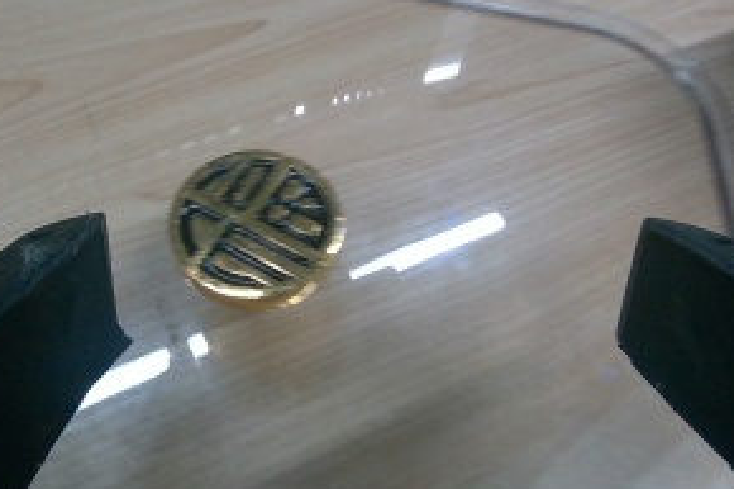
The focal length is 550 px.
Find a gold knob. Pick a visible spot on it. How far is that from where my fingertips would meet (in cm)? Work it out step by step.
Where the fingertips would meet: pixel (363, 257), depth ≈ 11.4 cm
Gold knob: pixel (259, 224), depth ≈ 10.4 cm
Ahead = object depth - fingertip depth = 10.4 - 11.4 = -1.0 cm
Right of the fingertips ≈ -2.0 cm
Down from the fingertips ≈ -0.7 cm
Distance = √(ahead² + right² + down²) = √((-1.0)² + (-2.0)² + (-0.7)²) = 2.3 cm
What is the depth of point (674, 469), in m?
0.12
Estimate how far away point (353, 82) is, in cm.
17.1
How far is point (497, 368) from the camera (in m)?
0.13
